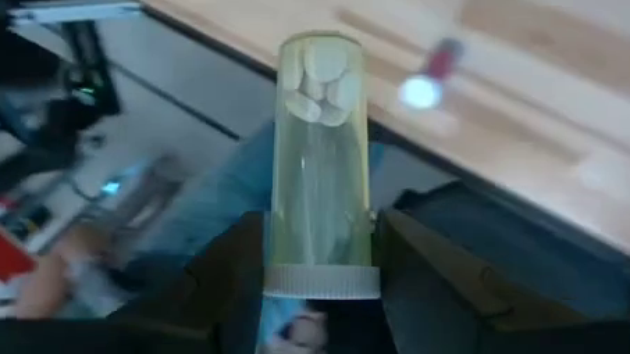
Measure the pale bottle at (317, 157) to the spot at (390, 261), straight line.
0.028 m

what is distance of the pale bottle at (317, 157) to the camera
0.105 m

Tell me the distance from the viewpoint to the spot at (572, 143).
0.377 m

please estimate depth for the spot at (626, 81)
0.321 m

Is the spot at (373, 264) nearer the camera than the spot at (614, 9) is? Yes or no?
yes

Tell me the distance from the camera to the spot at (390, 261).
0.094 m

